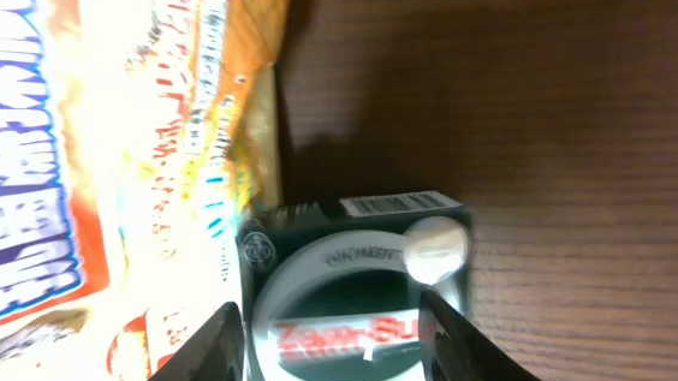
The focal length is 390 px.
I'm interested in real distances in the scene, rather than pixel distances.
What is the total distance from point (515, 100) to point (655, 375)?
0.10 m

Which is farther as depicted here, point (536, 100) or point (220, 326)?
point (536, 100)

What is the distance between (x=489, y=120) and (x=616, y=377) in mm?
90

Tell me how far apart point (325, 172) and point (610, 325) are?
0.10 metres

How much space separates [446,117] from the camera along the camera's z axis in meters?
0.12

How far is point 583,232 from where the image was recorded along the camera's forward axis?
11.8cm

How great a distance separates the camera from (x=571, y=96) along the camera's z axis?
112 millimetres

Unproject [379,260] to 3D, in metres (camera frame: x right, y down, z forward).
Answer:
(0.010, 0.017, 0.097)

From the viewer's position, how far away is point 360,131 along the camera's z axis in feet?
0.40

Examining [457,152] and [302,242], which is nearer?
[302,242]

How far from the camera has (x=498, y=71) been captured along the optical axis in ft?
0.37

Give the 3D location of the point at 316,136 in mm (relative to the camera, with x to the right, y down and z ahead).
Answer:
(-7, -17, 125)

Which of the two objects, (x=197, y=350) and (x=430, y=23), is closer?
(x=197, y=350)

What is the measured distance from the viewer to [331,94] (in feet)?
0.40

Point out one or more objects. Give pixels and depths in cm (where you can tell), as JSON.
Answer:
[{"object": "small dark box", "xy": [355, 257], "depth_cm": 9.7}, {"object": "barcode", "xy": [392, 203]}]

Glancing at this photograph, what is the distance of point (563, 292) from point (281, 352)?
8.7 centimetres

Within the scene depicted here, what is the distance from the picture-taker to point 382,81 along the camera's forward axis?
0.12 m

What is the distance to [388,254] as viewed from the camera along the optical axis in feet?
0.32
